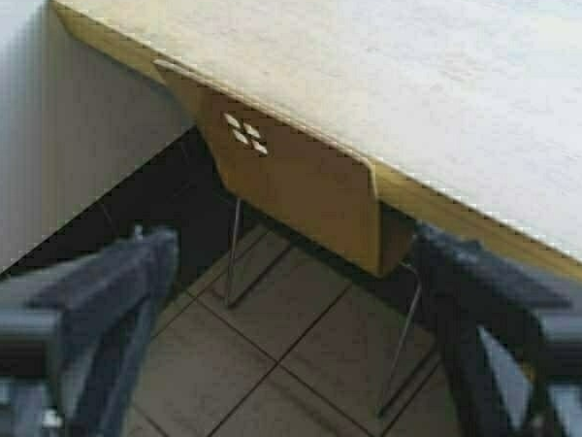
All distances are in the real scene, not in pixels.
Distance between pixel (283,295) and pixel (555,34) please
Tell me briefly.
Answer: 0.82 meters
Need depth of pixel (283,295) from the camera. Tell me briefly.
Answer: It's roughly 1.45 meters from the lens.
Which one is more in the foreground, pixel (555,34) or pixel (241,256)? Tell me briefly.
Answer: It's pixel (555,34).
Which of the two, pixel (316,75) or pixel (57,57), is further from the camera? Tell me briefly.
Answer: The more distant is pixel (57,57).
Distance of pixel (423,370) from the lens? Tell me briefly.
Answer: Close to 1.29 meters.
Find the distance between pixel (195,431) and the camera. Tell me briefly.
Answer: Its depth is about 1.28 meters.
